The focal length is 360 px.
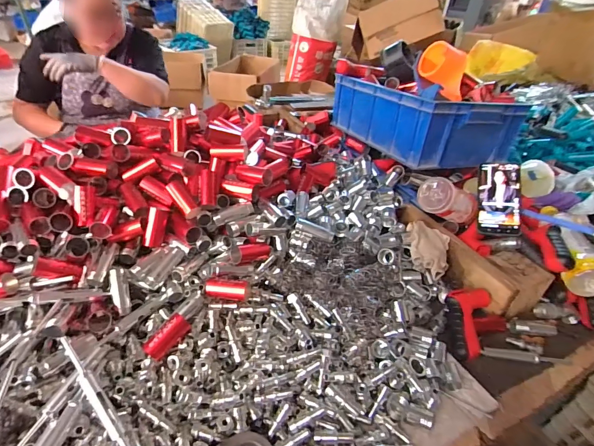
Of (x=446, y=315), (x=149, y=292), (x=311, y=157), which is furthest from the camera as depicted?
(x=311, y=157)

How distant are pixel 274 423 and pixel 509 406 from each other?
365 mm

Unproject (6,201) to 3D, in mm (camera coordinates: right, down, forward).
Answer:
(-453, -33, 538)

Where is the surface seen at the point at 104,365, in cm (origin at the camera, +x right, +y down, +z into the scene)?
(-25.6, 18.9, 46.4)

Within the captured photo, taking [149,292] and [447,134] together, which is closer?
[149,292]

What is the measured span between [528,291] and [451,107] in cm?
37.5

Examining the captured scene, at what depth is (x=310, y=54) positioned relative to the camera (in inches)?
106.06

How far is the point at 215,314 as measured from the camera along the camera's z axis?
20.25 inches

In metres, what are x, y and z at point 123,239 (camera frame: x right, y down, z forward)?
(-0.282, 0.027, 0.569)

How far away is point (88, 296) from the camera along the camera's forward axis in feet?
1.69

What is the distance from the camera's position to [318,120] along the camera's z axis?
1048mm

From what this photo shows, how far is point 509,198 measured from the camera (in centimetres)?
71.3

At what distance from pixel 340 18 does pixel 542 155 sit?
203.1cm

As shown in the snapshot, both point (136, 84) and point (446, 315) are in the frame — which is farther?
point (136, 84)

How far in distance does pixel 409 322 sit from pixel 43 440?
52.5cm

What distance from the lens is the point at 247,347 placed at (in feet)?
1.68

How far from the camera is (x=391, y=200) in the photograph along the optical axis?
767 millimetres

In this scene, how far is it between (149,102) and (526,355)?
4.375 ft

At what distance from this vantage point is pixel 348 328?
563 mm

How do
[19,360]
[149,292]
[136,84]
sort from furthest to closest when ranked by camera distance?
[136,84], [149,292], [19,360]

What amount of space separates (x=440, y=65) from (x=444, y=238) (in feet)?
1.14

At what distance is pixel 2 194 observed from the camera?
1.764ft

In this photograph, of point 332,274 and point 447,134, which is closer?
point 332,274
